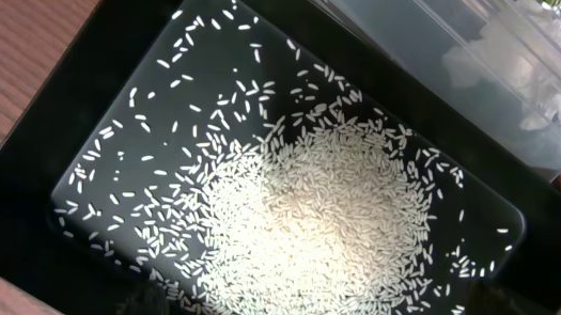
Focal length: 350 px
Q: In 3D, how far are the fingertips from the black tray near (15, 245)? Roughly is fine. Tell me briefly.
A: Estimated at 0.17 m.
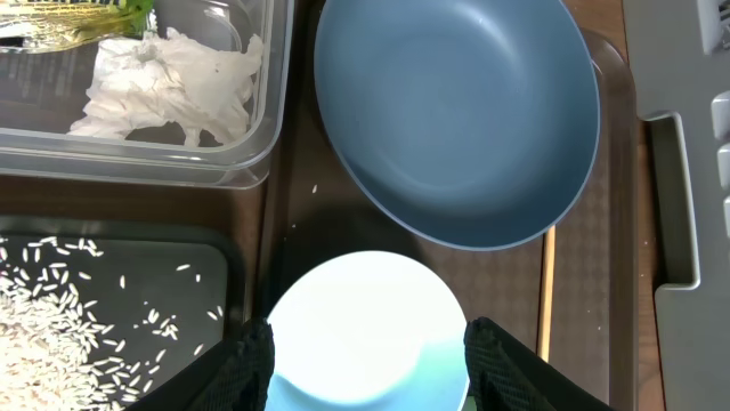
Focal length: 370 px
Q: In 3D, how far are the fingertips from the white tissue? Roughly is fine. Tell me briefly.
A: Estimated at 0.16 m.
